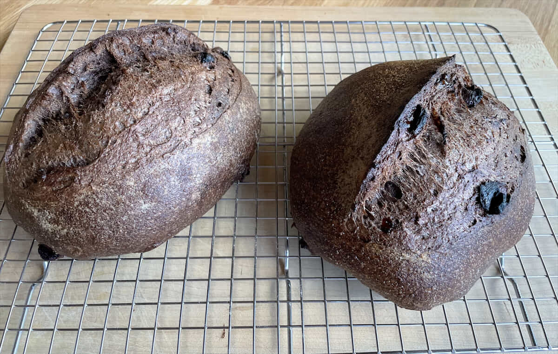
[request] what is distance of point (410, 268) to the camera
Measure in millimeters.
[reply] 293
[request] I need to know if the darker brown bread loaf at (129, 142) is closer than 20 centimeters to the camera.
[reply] No
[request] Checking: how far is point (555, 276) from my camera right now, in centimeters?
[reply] 35.0
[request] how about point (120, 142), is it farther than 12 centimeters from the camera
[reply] Yes
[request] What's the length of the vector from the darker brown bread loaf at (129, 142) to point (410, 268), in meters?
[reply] 0.198
